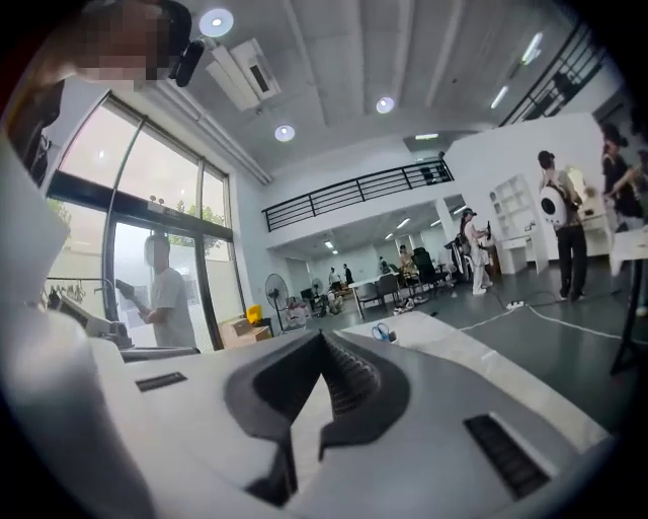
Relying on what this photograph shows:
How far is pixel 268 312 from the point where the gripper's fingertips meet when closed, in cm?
400.1

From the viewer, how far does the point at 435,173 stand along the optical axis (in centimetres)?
410.7

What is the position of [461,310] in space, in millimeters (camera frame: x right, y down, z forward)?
(2144, 886, 1874)

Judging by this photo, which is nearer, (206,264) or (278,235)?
(206,264)

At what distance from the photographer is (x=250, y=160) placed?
12.072 feet

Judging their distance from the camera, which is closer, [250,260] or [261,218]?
[250,260]

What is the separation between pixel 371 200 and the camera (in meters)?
4.075

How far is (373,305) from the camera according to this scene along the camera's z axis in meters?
3.965

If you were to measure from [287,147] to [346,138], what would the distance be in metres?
2.125

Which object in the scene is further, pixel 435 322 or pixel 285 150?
pixel 285 150

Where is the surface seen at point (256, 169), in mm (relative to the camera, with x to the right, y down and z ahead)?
(-2171, -2662, 4184)

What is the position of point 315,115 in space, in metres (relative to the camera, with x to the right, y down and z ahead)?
(-0.342, -4.489, 3.884)

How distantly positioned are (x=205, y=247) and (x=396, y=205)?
4755 mm

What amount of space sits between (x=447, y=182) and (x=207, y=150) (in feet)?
21.374

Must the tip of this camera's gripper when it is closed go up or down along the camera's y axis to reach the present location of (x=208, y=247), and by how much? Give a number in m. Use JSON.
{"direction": "up", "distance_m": 0.198}

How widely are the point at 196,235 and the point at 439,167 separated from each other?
23.026 feet

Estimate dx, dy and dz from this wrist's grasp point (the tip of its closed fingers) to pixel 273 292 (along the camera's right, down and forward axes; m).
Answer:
(-1.044, 0.704, 2.835)

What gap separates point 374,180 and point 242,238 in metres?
4.015

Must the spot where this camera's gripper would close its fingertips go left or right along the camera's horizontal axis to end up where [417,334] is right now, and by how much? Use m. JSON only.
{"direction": "right", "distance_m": 0.448}

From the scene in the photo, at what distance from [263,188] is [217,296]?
3.929 metres

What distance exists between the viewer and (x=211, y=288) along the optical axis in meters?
2.489

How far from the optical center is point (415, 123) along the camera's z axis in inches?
157.79

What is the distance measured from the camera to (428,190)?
3780 mm

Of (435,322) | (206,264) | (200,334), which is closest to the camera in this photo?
(435,322)

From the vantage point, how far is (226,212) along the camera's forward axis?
11.254ft

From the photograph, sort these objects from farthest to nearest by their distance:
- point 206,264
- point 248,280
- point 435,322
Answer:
point 248,280
point 206,264
point 435,322

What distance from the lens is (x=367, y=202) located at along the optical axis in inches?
161.02
